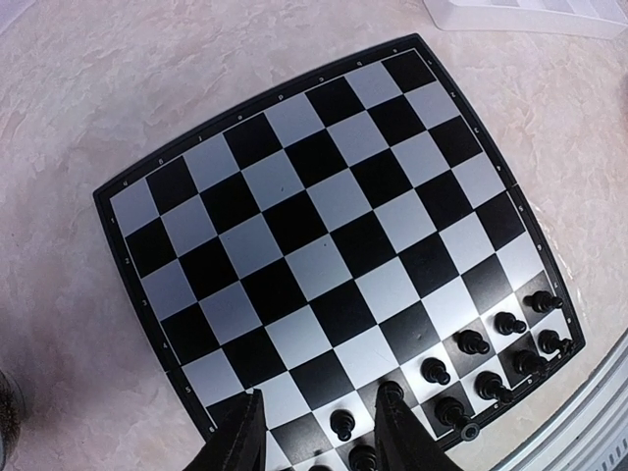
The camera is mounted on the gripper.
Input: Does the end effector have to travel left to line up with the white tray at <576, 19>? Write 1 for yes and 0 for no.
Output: 0
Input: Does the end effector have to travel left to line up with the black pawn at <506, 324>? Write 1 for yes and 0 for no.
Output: 0
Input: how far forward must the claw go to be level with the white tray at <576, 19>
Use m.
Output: 0.239 m
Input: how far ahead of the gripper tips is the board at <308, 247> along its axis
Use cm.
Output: 12.8 cm
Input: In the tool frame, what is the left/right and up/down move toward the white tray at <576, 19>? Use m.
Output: 0.264 m to the right and 0.183 m up
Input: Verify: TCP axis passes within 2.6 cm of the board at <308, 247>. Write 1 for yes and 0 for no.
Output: 1
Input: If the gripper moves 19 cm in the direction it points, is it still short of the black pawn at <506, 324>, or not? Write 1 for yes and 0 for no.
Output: 0
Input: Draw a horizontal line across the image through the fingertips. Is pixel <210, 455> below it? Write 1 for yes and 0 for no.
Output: 1
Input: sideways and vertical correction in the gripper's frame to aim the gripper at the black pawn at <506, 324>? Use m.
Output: 0.126 m to the right and 0.054 m down
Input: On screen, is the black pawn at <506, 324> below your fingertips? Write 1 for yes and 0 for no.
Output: 0
